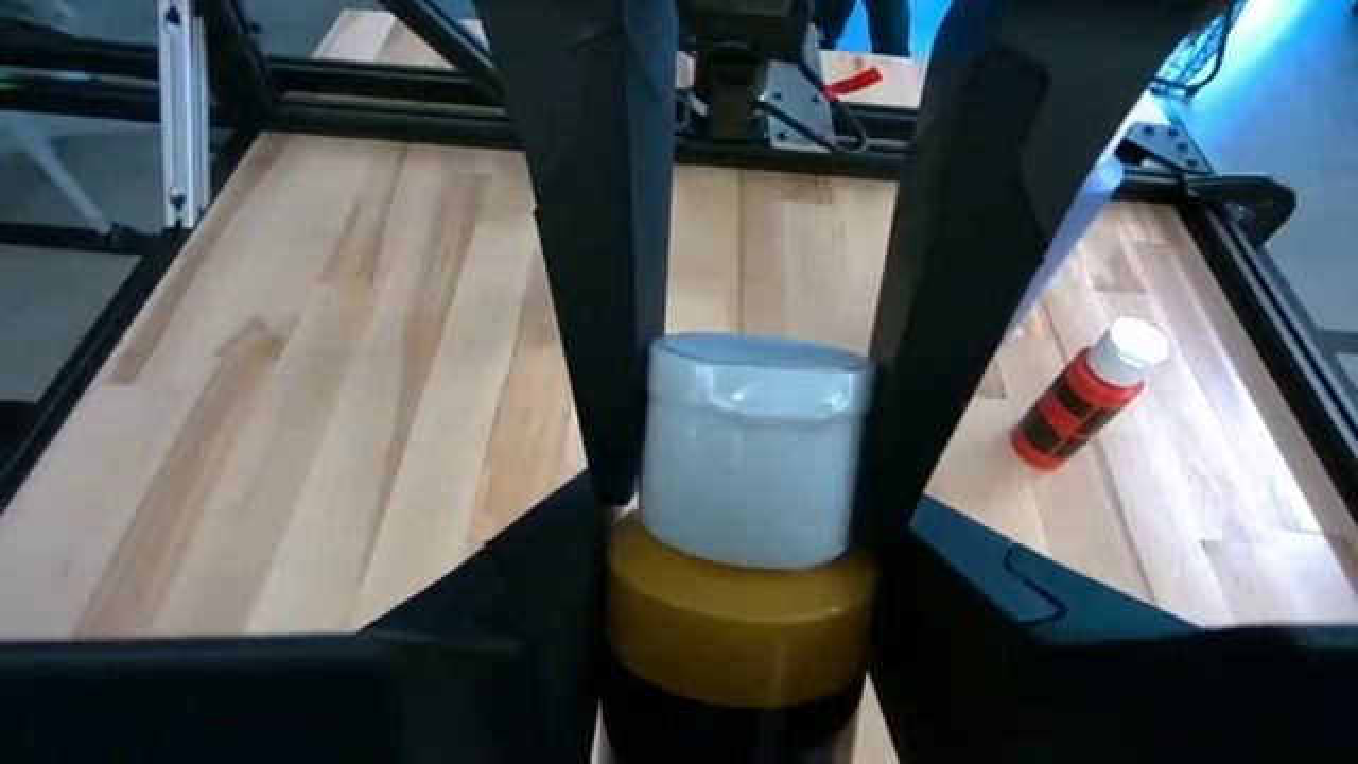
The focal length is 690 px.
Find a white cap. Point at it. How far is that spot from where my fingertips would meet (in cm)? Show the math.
Where the fingertips would meet: at (742, 493), depth ≈ 10.9 cm
White cap: at (1129, 351), depth ≈ 32.3 cm
Forward = object depth - fingertip depth = 32.3 - 10.9 = 21.4 cm
Right of the fingertips ≈ 20.3 cm
Down from the fingertips ≈ -3.0 cm
Total distance = sqrt(forward^2 + right^2 + down^2) = sqrt(21.4^2 + 20.3^2 + (-3.0)^2) = 29.6 cm
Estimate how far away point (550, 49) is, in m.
0.070
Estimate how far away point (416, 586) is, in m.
0.335
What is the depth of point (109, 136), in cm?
175.9
